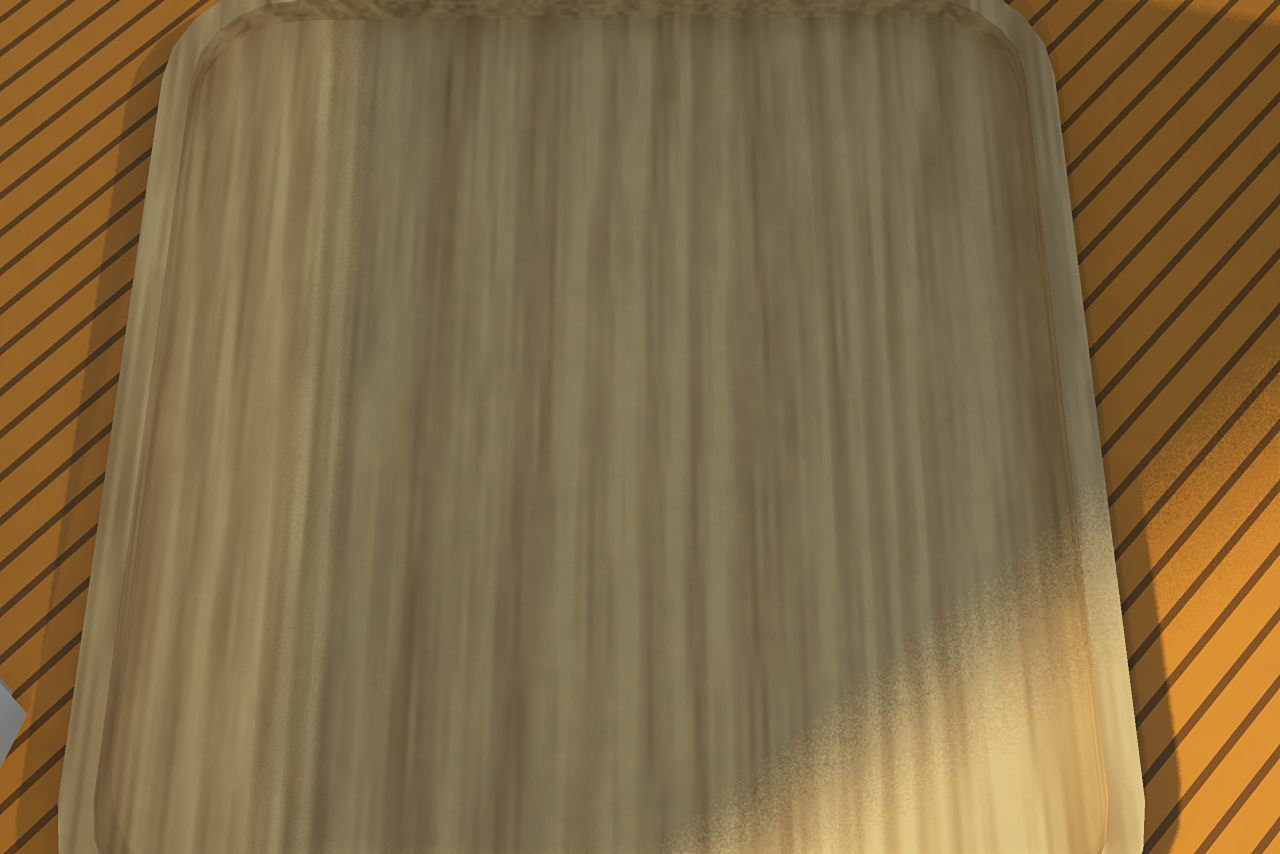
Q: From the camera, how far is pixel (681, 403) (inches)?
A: 17.8 inches
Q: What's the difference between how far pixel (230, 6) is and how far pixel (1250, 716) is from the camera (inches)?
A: 3.1 inches
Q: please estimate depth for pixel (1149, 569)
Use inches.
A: 17.1 inches
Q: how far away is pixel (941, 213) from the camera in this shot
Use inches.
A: 18.7 inches
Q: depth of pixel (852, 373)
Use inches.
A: 17.9 inches
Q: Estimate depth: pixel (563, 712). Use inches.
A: 16.4 inches
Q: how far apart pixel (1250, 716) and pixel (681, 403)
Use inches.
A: 5.7 inches
